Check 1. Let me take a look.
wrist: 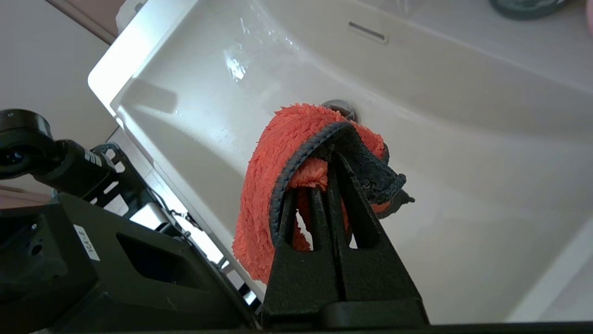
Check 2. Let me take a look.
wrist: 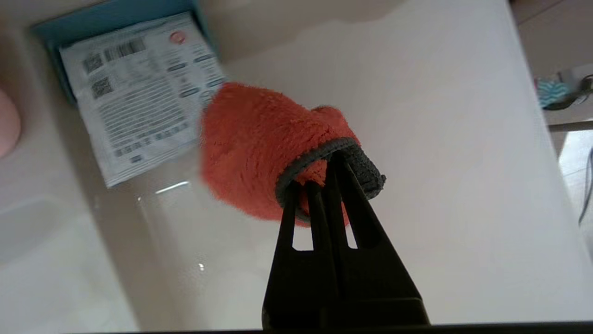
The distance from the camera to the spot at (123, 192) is 259 millimetres.
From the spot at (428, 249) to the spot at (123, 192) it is 278 millimetres.
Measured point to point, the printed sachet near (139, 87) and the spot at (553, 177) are 366 millimetres apart.
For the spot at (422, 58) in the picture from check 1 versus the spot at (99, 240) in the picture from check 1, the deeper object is the spot at (422, 58) in the picture from check 1.
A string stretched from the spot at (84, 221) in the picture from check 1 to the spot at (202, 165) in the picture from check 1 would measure 204 millimetres.
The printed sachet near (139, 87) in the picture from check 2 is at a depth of 225 millimetres.
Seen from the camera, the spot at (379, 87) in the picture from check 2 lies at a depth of 267 millimetres.
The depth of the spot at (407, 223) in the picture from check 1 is 367 millimetres.
